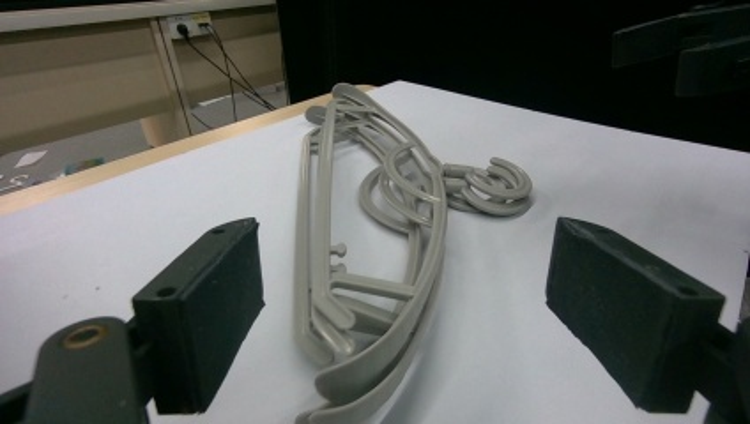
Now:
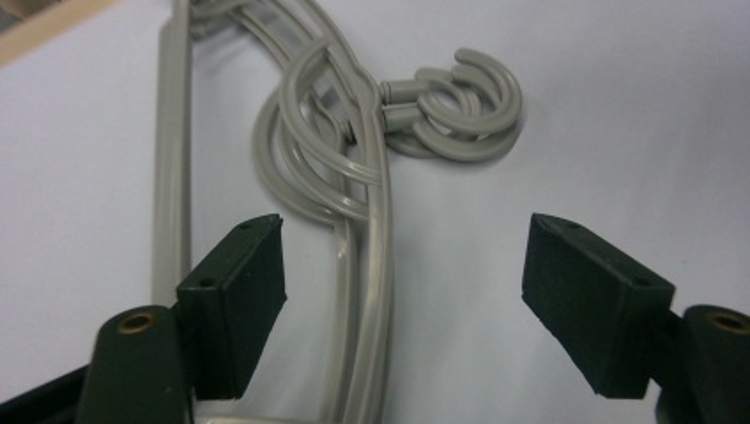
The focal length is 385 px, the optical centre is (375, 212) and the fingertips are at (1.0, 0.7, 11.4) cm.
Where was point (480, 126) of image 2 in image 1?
[504, 193]
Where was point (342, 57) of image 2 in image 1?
[420, 152]
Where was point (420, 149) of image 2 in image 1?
[465, 205]
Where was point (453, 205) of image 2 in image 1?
[486, 236]
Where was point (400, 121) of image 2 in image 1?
[454, 186]
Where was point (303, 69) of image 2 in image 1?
[396, 155]
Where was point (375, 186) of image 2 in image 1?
[438, 206]
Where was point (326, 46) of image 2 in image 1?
[410, 147]
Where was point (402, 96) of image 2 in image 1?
[456, 173]
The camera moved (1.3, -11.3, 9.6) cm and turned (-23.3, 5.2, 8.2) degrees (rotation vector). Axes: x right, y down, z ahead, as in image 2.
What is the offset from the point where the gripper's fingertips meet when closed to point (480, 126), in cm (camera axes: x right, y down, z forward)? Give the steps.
Match in image 1: (504, 193)
Lens distortion: small
With the camera's turn undone = (504, 193) rotated by (23.3, -5.2, -8.2) degrees = (463, 8)
Shift in y = 8 − 126 = -118 px
Pixels from centre = 8 − 212 = -204 px
Depth = (focal length × move down − pixels from centre × move ahead) / shift = (385 × (-11.3) − (-204) × 9.6) / (-118) = (-4350.5 − (-1958.4)) / (-118) = -2392.1 / (-118) = 20.3 cm
Right of the camera = (x − centre x) × depth / focal length = (480 − 375) × 20.3 / 385 = 5.5 cm
Down from the camera = (y − centre y) × depth / focal length = (126 − 212) × 20.3 / 385 = -4.5 cm
Offset = (right, down, depth) − fingertips = (5.5, -4.5, 20.3) − (1.0, 0.7, 11.4) = (4.5, -5.2, 8.9) cm
Between the fingers? no
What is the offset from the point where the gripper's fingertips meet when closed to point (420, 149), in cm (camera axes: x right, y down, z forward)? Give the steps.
Match in image 1: (465, 205)
Lens distortion: small
With the camera's turn undone = (465, 205) rotated by (23.3, -5.2, -8.2) degrees = (422, 28)
Shift in y = 28 − 149 = -121 px
Pixels from centre = 28 − 212 = -184 px
Depth = (focal length × move down − pixels from centre × move ahead) / shift = (385 × (-11.3) − (-184) × 9.6) / (-121) = (-4350.5 − (-1766.4)) / (-121) = -2584.1 / (-121) = 21.4 cm
Right of the camera = (x − centre x) × depth / focal length = (420 − 375) × 21.4 / 385 = 2.5 cm
Down from the camera = (y − centre y) × depth / focal length = (149 − 212) × 21.4 / 385 = -3.5 cm
Offset = (right, down, depth) − fingertips = (2.5, -3.5, 21.4) − (1.0, 0.7, 11.4) = (1.5, -4.2, 10.0) cm
Between the fingers? no
